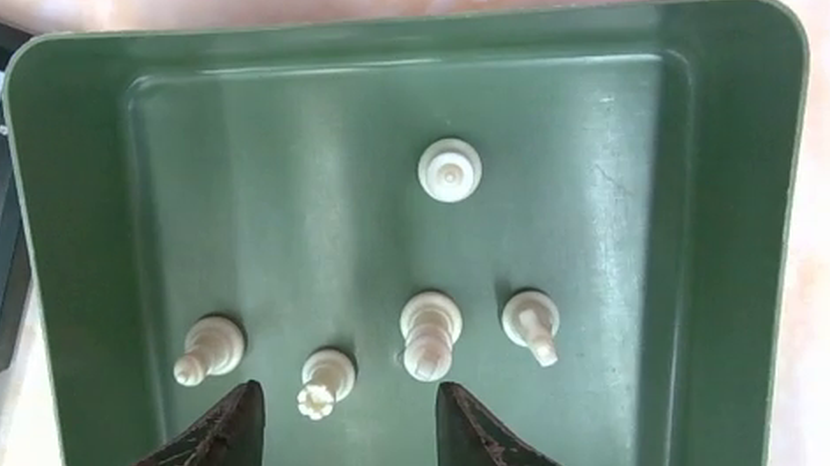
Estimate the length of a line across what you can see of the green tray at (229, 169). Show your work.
Actual size ≈ 18.0 cm
Opposite edges: (49, 333), (777, 290)
Size in pixels = √((777 − 49)² + (333 − 290)²) = 729 px
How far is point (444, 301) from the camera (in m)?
0.217
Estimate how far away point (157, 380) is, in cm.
23.9
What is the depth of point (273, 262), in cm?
22.7
